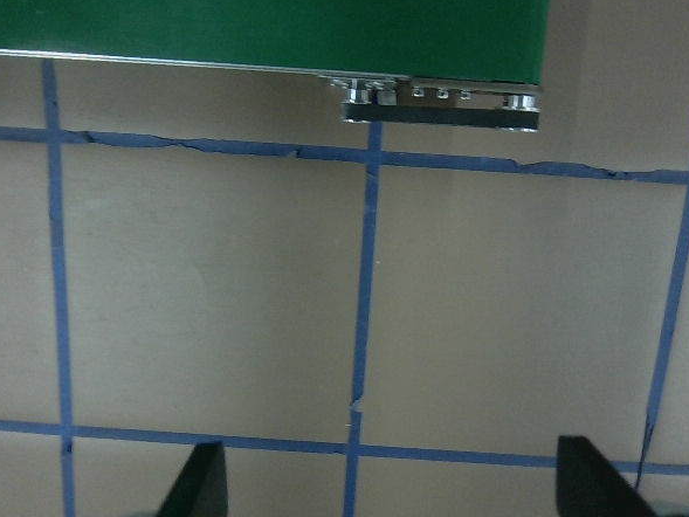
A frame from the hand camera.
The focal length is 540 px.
Is it the spot at pixel [611, 473] or the spot at pixel [231, 255] that's closer to the camera? Answer in a sentence.
The spot at pixel [611, 473] is in front.
what is distance between the spot at pixel [528, 287] and the spot at pixel [380, 420]
Tell me briefly.
roughly 16.1 cm
What's the camera's distance to the spot at pixel [350, 246]? Tell me briefly.
About 41.8 cm from the camera.
I'd like to know the distance between the spot at pixel [350, 246] and the spot at pixel [339, 193]. Tell me briefly.
Somewhere around 4.1 cm.
What's the distance from my viewpoint to the spot at pixel [380, 420]? Tell me briefly.
44.7 cm, roughly.
If you measured straight from the spot at pixel [231, 255] to the spot at pixel [108, 215] with a ruler, what would you get? Tell me briefly.
9.8 cm
What distance is the spot at pixel [528, 287] from the camera at? Tell me briefly.
Around 42.1 cm.
Please report the distance between the lens and the spot at pixel [108, 215]. Tell me briefly.
41.7 cm from the camera.
